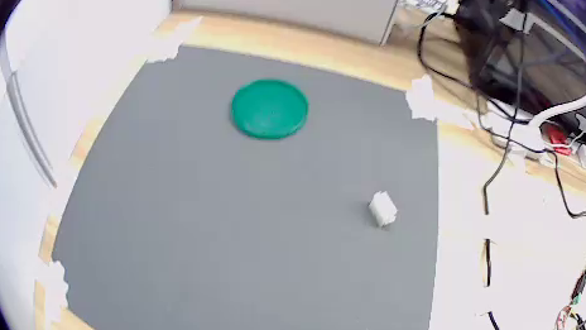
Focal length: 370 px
Can I get the width of the green lid seen at (268, 109)? approximately 0.08 meters
